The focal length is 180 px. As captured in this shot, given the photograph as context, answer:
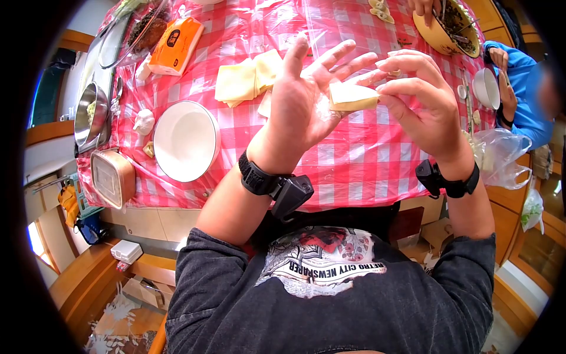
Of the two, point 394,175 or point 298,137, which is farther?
point 394,175

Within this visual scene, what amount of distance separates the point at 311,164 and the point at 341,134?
7.7 centimetres

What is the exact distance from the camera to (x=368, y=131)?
31.5 cm

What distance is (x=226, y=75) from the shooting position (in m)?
0.257

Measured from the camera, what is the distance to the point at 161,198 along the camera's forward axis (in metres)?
0.315

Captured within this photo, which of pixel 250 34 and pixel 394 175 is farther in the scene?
pixel 394 175

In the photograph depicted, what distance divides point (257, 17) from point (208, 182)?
33.6 cm

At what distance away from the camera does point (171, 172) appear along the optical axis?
23.8 cm

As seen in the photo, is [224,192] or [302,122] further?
[224,192]

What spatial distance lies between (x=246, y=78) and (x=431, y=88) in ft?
0.879

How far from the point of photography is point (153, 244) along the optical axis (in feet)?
3.727

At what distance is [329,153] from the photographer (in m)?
0.322

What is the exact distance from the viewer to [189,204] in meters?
0.323

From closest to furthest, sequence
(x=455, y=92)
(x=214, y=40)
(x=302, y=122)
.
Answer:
(x=302, y=122) → (x=214, y=40) → (x=455, y=92)

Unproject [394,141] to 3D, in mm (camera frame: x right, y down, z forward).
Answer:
(186, -69, 325)

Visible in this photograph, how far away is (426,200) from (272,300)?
1410mm

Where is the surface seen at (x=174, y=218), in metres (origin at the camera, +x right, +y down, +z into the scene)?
(-0.933, 0.309, 1.067)

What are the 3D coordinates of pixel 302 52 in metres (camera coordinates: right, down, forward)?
(0.001, -0.126, 0.153)

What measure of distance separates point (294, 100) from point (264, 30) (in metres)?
0.219

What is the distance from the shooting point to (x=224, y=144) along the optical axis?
0.303 metres

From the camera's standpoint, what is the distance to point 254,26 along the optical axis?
24.5cm

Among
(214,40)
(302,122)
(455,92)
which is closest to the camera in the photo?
(302,122)

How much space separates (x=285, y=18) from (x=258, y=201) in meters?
0.343
